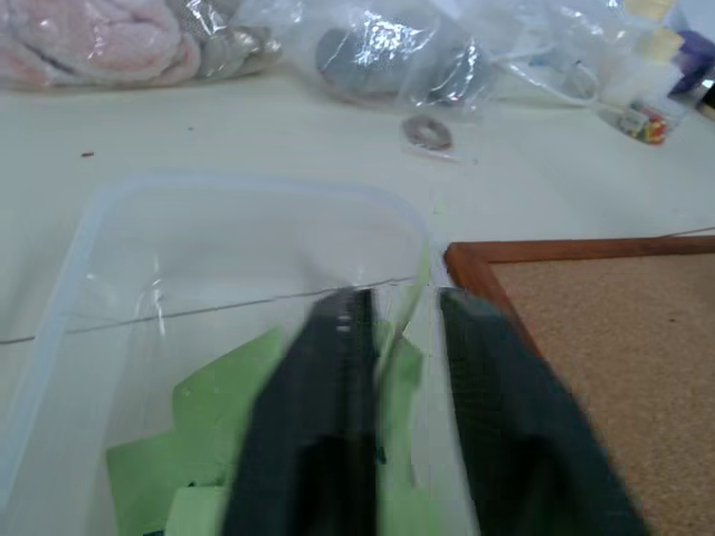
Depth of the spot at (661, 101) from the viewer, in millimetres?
Approximately 545 mm.
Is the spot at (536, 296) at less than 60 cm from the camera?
Yes.
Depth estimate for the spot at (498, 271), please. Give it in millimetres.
Approximately 280 mm.
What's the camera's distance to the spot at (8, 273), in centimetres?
Approximately 21.0 cm.
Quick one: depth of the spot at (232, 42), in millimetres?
Approximately 359 mm.
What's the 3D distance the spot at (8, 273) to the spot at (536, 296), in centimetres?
Approximately 28.7 cm.
